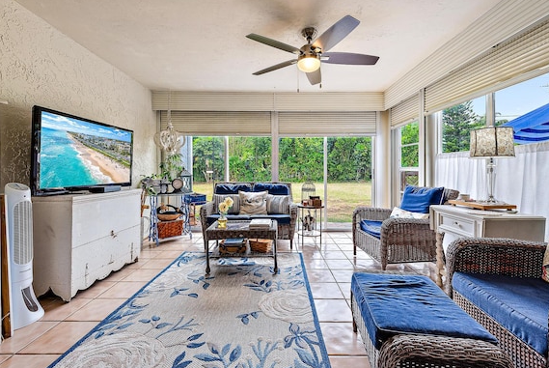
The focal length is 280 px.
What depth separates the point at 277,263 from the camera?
3.22m

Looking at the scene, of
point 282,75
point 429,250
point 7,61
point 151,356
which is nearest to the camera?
point 151,356

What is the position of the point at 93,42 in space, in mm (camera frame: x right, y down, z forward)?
(-1972, -1544, 3032)

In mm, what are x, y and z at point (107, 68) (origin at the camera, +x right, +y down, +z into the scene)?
(-2165, -1504, 3625)

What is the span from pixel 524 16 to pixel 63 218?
4.00 metres

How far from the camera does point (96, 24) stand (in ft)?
8.77

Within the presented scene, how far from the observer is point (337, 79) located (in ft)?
14.1

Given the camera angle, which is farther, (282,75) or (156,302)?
(282,75)

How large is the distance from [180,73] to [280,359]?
12.5ft

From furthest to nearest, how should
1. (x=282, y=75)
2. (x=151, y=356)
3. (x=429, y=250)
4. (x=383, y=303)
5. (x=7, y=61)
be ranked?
1. (x=282, y=75)
2. (x=429, y=250)
3. (x=7, y=61)
4. (x=151, y=356)
5. (x=383, y=303)

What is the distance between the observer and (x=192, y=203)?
4.89 meters

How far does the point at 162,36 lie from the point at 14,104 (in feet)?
4.76

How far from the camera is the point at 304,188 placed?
4715mm

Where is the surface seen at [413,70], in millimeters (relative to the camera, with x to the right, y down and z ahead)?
(1925, -1566, 3878)

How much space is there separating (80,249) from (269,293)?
1703mm

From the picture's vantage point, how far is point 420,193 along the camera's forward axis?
10.4 ft

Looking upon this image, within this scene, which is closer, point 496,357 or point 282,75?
point 496,357

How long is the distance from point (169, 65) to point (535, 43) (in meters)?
3.80

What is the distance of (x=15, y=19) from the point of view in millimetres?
2338

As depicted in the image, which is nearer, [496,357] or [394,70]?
[496,357]

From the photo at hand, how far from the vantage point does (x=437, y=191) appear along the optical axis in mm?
2990

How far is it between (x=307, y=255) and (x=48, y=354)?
2681 millimetres

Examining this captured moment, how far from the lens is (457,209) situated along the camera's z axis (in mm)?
2395
